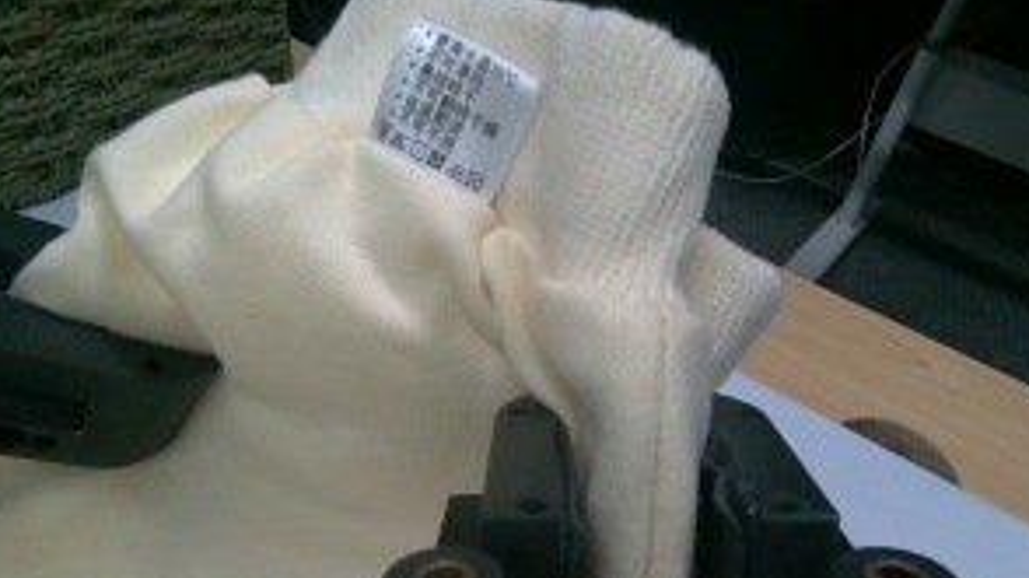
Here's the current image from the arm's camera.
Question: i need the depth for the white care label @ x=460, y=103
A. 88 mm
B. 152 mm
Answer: A

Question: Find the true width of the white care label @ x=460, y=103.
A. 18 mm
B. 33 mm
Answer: A

